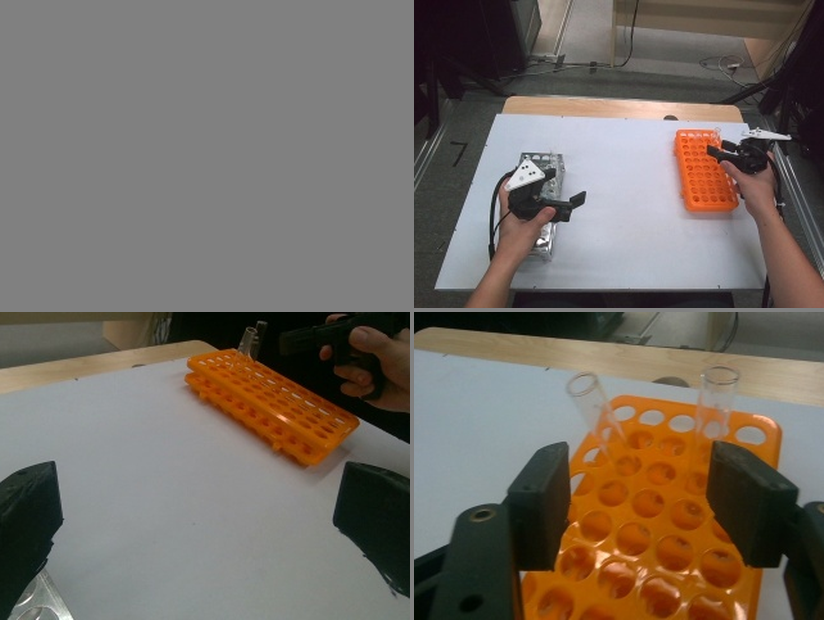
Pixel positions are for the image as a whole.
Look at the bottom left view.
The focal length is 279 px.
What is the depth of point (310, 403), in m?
0.40
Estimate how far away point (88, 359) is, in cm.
51.1
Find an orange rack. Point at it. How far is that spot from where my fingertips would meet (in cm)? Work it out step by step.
Where the fingertips would meet: at (192, 470), depth ≈ 11.2 cm
Orange rack: at (274, 402), depth ≈ 37.8 cm
Ahead = object depth − fingertip depth = 37.8 − 11.2 = 26.6 cm
Right of the fingertips ≈ 13.6 cm
Down from the fingertips ≈ -8.9 cm
Straight-line distance = √(ahead² + right² + down²) = √(26.6² + 13.6² + (-8.9)²) = 31.2 cm
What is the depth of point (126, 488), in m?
0.28
